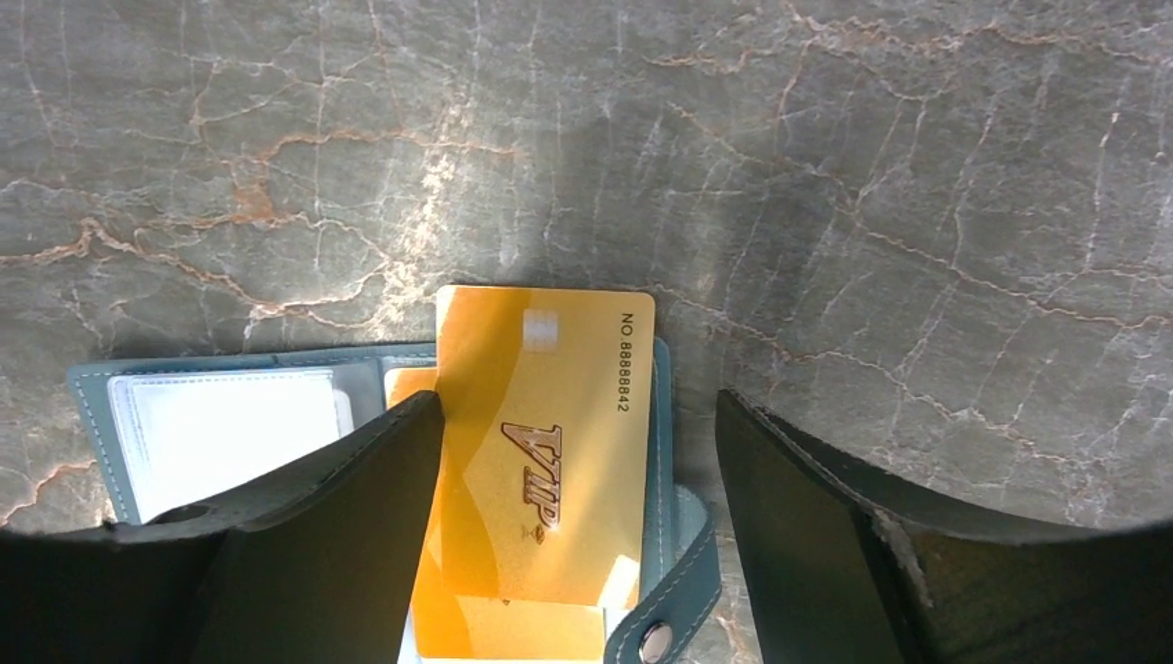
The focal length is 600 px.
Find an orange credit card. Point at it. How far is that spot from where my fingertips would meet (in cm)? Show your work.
Where the fingertips would meet: at (578, 403), depth ≈ 14.9 cm
Orange credit card: at (544, 349), depth ≈ 14.6 cm
Forward = object depth − fingertip depth = 14.6 − 14.9 = -0.3 cm
Right of the fingertips ≈ -0.8 cm
Down from the fingertips ≈ -1.3 cm
Distance = √(forward² + right² + down²) = √((-0.3)² + (-0.8)² + (-1.3)²) = 1.6 cm
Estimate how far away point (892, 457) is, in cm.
15.5
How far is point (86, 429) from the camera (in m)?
0.167
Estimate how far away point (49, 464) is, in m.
0.173
